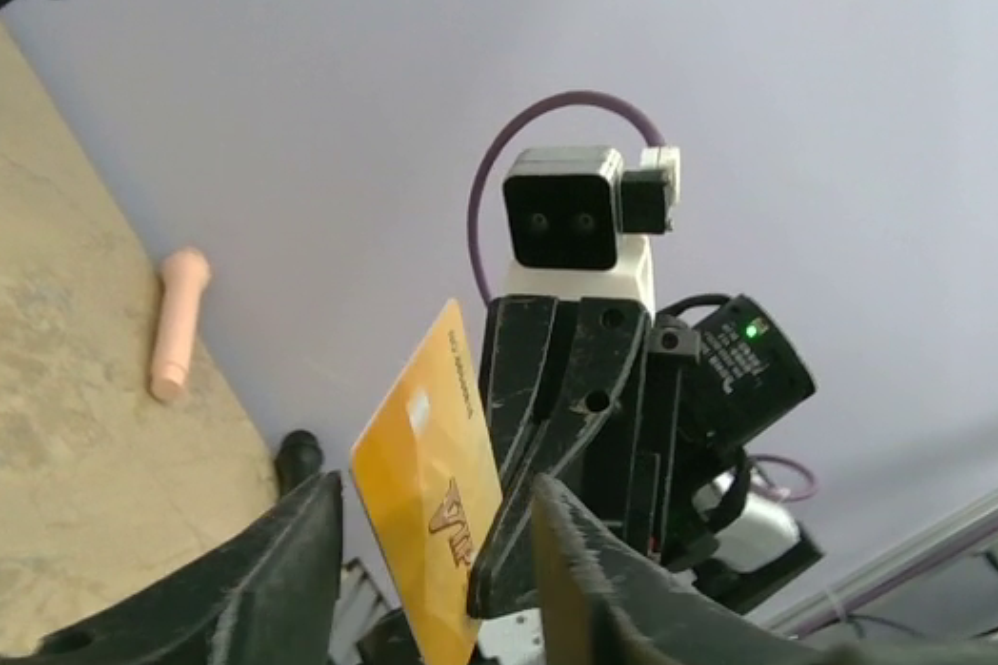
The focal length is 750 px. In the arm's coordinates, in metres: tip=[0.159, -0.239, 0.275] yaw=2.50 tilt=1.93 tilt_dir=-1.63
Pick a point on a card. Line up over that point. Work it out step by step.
Card: pixel (425, 498)
Where the gripper would land: (415, 506)
Gap right in the picture: about 0.001 m
Gap up in the picture: about 0.008 m
Picture right, in the arm's axes = (cos(yaw), sin(yaw)) = (cos(2.50), sin(2.50)) = (-0.801, 0.598)
Picture up, in the arm's axes = (-sin(yaw), cos(yaw)) = (-0.598, -0.801)
Move = gap right * picture right + gap up * picture up = 0.001 * (-0.801, 0.598) + 0.008 * (-0.598, -0.801) = (-0.006, -0.006) m
New position = tip + move = (0.159, -0.239) + (-0.006, -0.006) = (0.153, -0.245) m
Length of the move = sqrt((-0.006)^2 + (-0.006)^2) = 0.008 m
Lined up before moving (within 0.02 m)? 0.008 < 0.02, so yes
